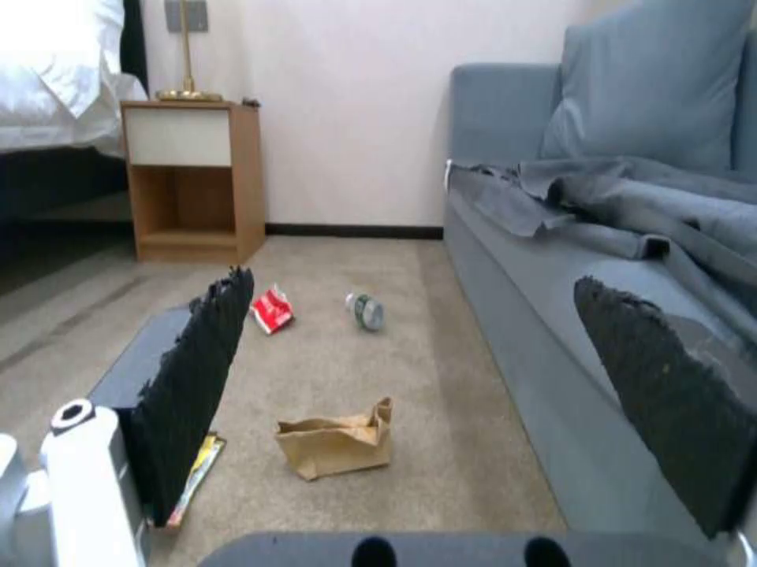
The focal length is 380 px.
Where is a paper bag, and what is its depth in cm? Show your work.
Pixel: (338, 441)
Edges: (284, 454), (391, 430)
Size in pixels = √((391 − 284)² + (454 − 430)²) = 110 px
Actual size ≈ 17.0 cm
Depth = focal length × actual size ÷ size in pixels = 380 × 17.0 ÷ 110 = 58.7 cm
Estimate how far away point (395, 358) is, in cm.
91.2
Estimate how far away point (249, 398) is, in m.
0.759
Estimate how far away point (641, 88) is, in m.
1.109
